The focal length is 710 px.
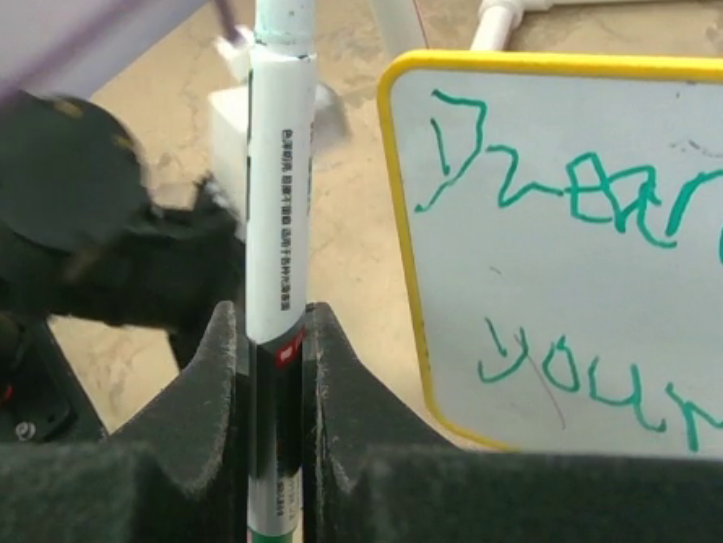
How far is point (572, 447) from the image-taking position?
1.126 feet

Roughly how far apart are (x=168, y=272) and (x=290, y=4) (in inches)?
9.00

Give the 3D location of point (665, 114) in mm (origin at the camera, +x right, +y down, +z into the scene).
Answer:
(93, -48, 226)

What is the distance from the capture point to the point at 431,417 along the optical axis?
41.3 centimetres

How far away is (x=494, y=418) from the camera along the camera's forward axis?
14.15 inches

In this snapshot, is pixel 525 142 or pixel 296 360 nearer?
pixel 296 360

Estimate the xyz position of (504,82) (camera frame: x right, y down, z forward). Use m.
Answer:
(0.048, -0.065, 0.245)

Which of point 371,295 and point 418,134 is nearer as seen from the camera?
point 418,134

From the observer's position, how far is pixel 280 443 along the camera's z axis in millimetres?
89

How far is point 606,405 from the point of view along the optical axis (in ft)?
1.03

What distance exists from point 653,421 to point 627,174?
0.12 m

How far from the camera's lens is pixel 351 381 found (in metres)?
0.10

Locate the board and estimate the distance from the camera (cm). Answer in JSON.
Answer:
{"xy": [640, 73], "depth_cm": 22.1}

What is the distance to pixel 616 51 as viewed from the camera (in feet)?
1.73

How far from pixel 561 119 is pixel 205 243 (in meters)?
0.16

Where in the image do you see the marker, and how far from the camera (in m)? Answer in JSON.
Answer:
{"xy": [281, 135], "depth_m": 0.101}

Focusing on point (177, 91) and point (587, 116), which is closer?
point (587, 116)

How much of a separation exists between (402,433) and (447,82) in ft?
0.63

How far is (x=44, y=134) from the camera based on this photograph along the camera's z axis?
226 millimetres
